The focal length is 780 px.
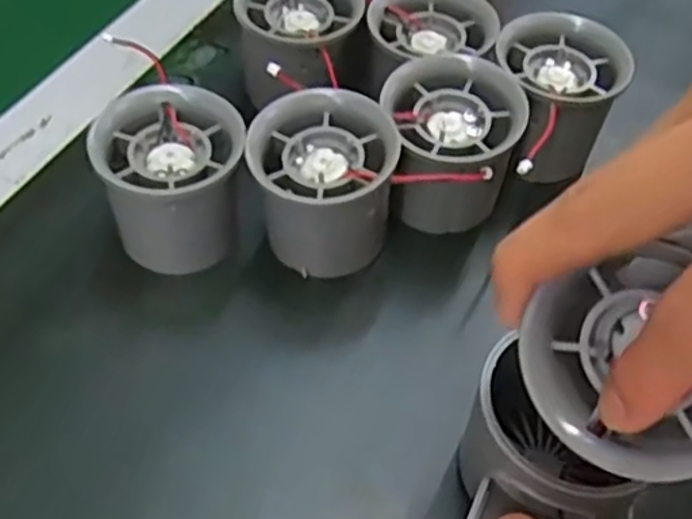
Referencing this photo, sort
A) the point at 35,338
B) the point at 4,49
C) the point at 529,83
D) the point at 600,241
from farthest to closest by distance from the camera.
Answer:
1. the point at 4,49
2. the point at 529,83
3. the point at 35,338
4. the point at 600,241

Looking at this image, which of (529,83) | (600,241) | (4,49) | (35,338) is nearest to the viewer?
(600,241)

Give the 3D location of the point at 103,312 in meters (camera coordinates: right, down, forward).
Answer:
(-0.094, 0.021, 0.300)

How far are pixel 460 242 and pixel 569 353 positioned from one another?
0.13 metres

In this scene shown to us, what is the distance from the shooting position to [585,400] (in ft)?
0.66

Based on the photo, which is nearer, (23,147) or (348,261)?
(348,261)

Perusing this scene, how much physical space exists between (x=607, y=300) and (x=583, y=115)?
14.7cm

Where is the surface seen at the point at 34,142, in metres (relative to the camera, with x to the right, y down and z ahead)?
(-0.142, -0.053, 0.355)

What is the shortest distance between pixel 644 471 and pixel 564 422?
22 mm

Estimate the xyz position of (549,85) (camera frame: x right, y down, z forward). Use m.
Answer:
(0.086, -0.073, 0.331)

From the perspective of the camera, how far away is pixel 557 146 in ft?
1.10

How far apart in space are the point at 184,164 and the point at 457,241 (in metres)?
0.12

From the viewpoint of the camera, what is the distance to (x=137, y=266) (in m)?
0.32

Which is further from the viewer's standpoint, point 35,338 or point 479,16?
point 479,16

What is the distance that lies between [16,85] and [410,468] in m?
0.70

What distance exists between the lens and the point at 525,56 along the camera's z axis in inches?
13.44

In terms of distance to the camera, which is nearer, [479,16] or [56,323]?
[56,323]

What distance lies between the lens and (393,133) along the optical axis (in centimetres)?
29.6

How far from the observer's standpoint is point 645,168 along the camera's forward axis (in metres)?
0.16

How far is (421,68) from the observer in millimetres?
318

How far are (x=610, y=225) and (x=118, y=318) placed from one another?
19.7 centimetres

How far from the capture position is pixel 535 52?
1.120 ft

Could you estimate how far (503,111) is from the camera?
1.021ft
